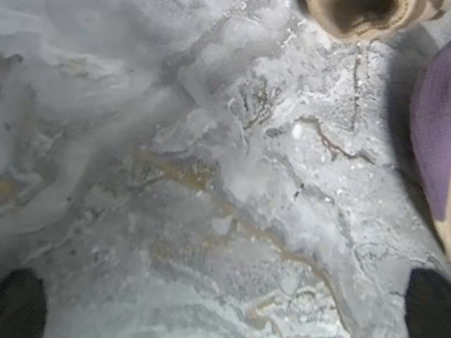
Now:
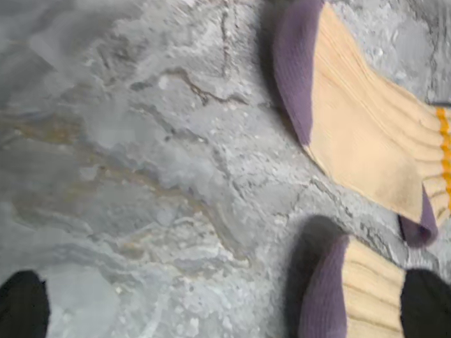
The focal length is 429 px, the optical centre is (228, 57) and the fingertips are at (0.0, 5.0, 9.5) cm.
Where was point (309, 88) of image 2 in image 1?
[450, 155]
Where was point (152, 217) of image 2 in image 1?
[277, 282]
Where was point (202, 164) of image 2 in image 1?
[327, 227]
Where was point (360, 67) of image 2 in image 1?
out of view
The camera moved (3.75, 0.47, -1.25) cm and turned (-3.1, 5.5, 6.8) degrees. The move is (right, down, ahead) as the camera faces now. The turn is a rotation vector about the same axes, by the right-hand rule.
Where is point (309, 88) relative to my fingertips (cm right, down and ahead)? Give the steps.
In image 1: (450, 155)
Lens distortion: small
Without the rotation = (450, 155) rotated by (3.1, -5.5, -6.8) degrees = (406, 104)
Shift in x = 406 − 309 = 97 px
Pixels from centre = 406 − 228 = 178 px
Depth = (focal length × move right − pixels from centre × move ahead) ÷ shift = (429 × 3.75 − 178 × (-1.25)) ÷ 97 = (1608.75 − (-222.5)) ÷ 97 = 1831.25 ÷ 97 = 18.9 cm
Right of the camera = (x − centre x) × depth ÷ focal length = (309 − 228) × 18.9 ÷ 429 = 3.6 cm
Down from the camera = (y − centre y) × depth ÷ focal length = (88 − 57) × 18.9 ÷ 429 = 1.4 cm
From the fingertips = (right, down, depth) − fingertips = (3.6, 1.4, 18.9) − (0.0, 5.0, 9.5) = (3.6, -3.6, 9.4) cm
Would closing now pinch that exact spot? no
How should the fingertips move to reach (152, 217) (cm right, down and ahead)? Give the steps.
In image 1: (277, 282)
Lens distortion: small
Without the rotation = (277, 282) rotated by (3.1, -5.5, -6.8) degrees = (259, 247)
Shift in x = 259 − 152 = 107 px
Pixels from centre = 259 − 228 = 31 px
Depth = (focal length × move right − pixels from centre × move ahead) ÷ shift = (429 × 3.75 − 31 × (-1.25)) ÷ 107 = (1608.75 − (-38.75)) ÷ 107 = 1647.5 ÷ 107 = 15.4 cm
Right of the camera ≈ -2.7 cm
Down from the camera ≈ 5.4 cm
From the fingertips = (right, down, depth) − fingertips = (-2.7, 5.4, 15.4) − (0.0, 5.0, 9.5) = (-2.7, 0.4, 5.9) cm
Would closing now pinch that exact spot? no
